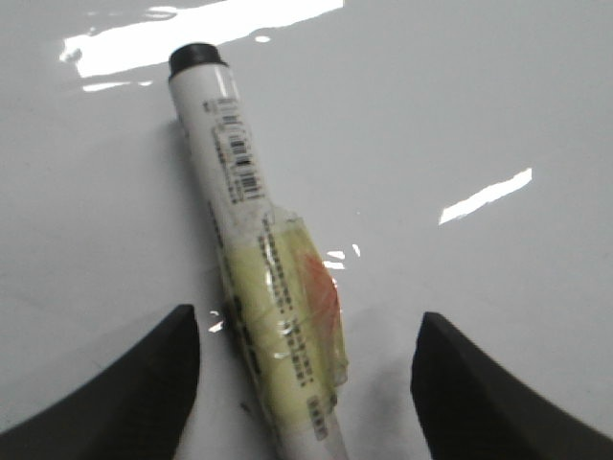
Input: What two moves in the plane at right angles to the fingers would put the TCP in line with the yellowish marker pen at (280,287)? Roughly is fine.
Output: left: 6 mm, up: 17 mm
